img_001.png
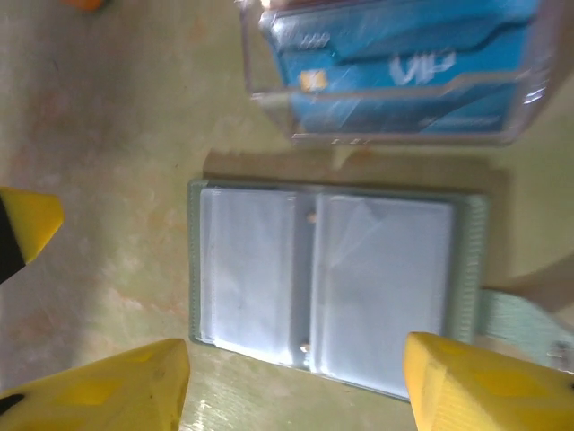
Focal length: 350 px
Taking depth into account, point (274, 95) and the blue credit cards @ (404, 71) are 53 millimetres apart.
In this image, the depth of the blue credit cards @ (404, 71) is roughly 131 millimetres.
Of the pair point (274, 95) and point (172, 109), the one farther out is point (172, 109).
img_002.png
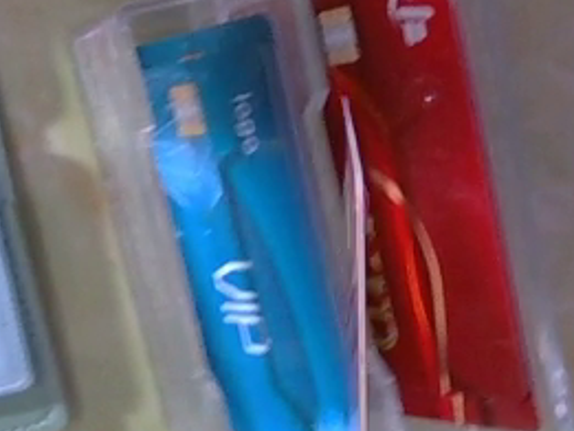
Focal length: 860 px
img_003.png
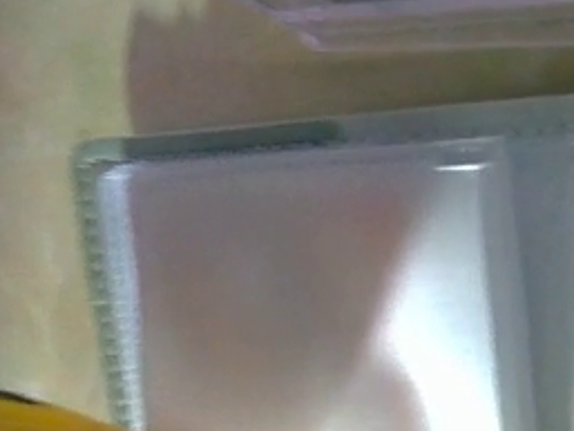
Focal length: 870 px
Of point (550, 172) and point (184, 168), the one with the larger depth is point (184, 168).
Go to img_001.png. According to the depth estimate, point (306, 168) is 184 millimetres from the camera.
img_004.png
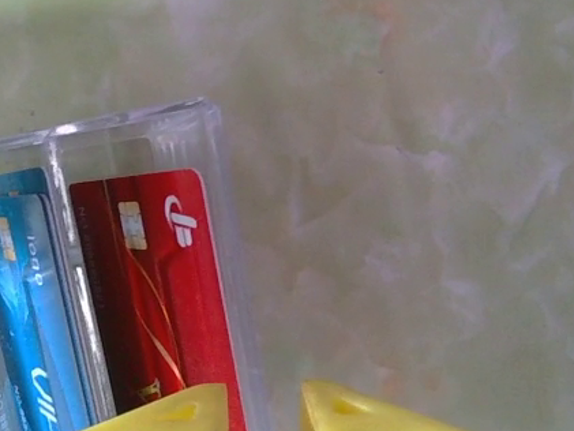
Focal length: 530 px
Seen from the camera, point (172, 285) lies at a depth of 128 millimetres.
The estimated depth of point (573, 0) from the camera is 157 millimetres.
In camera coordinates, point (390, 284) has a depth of 166 millimetres.
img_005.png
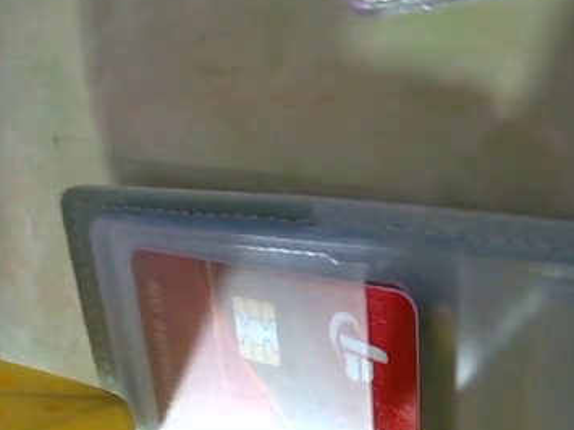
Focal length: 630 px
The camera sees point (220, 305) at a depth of 103 millimetres.
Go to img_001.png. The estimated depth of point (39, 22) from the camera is 259 millimetres.
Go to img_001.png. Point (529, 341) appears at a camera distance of 150 millimetres.
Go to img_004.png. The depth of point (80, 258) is 135 millimetres.
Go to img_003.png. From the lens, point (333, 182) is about 110 millimetres away.
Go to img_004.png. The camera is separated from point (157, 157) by 152 millimetres.
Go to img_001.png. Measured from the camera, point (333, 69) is 140 millimetres away.
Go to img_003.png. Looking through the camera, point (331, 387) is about 111 millimetres away.
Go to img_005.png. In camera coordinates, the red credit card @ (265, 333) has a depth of 98 millimetres.
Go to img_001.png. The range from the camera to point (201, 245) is 213 millimetres.
